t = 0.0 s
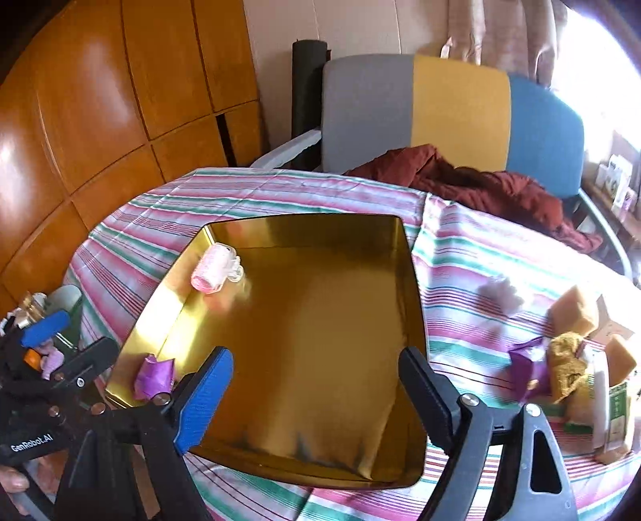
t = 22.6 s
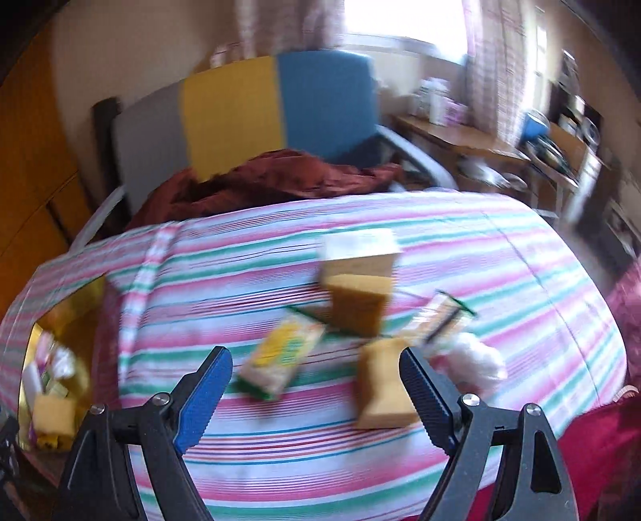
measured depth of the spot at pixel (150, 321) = 11.4 inches.
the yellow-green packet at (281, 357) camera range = 9.3 inches.
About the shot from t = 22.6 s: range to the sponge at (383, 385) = 7.1 inches.
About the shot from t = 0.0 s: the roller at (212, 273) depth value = 11.4 inches.
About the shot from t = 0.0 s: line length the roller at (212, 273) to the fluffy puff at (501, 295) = 13.7 inches.
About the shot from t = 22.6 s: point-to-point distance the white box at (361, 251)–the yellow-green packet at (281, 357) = 6.0 inches.
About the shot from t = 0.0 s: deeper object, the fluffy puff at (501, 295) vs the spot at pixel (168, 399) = The fluffy puff at (501, 295).
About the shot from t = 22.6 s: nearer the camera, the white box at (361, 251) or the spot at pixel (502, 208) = The white box at (361, 251).
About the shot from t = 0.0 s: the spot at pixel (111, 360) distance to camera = 4.3 inches.
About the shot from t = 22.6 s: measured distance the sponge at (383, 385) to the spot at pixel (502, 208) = 20.8 inches.
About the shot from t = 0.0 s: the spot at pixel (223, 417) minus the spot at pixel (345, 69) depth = -20.6 inches.
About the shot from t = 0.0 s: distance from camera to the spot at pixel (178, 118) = 29.6 inches.
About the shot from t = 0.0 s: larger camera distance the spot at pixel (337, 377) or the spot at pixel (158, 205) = The spot at pixel (158, 205).
